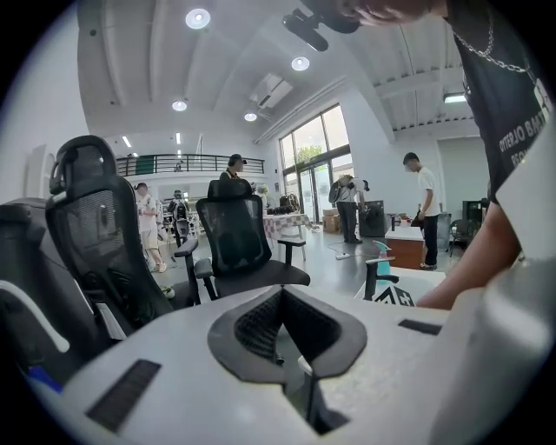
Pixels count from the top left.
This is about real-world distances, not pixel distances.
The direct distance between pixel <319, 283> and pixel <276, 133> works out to 6.60 m.
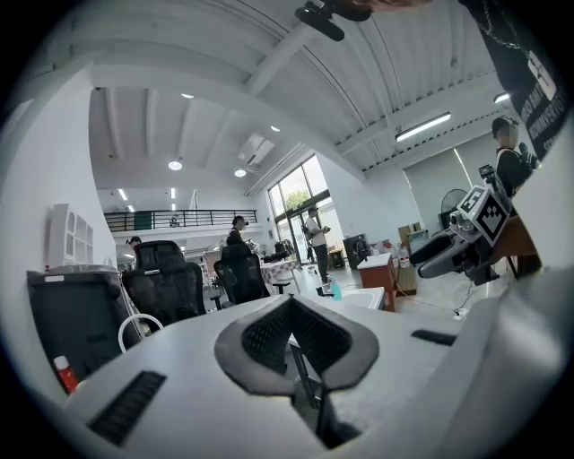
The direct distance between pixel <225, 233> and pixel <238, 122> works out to 4.93 m.
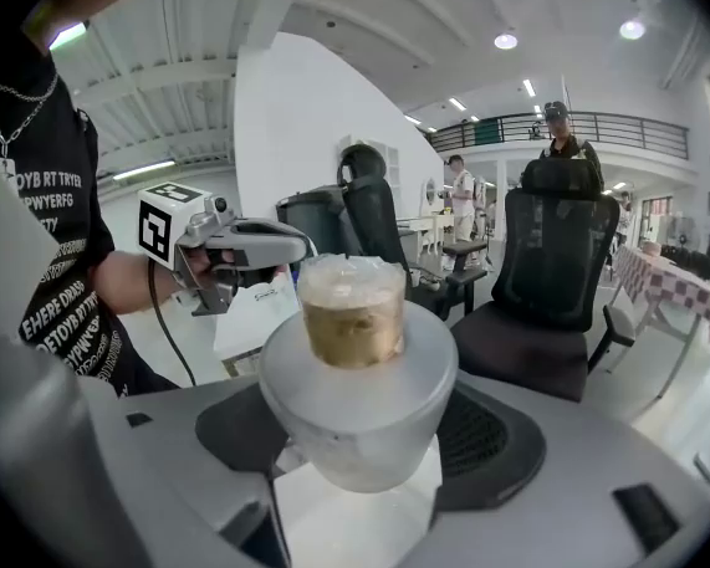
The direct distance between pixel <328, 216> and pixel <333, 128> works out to 2.02 m.
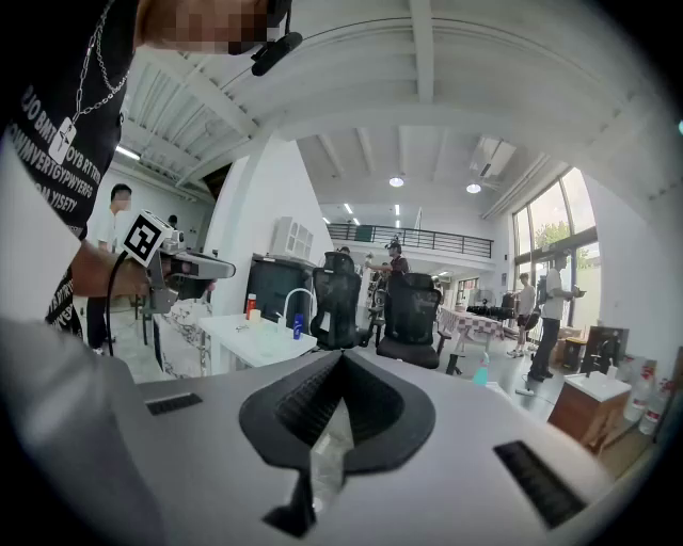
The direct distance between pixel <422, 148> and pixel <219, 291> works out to 7.01 m.
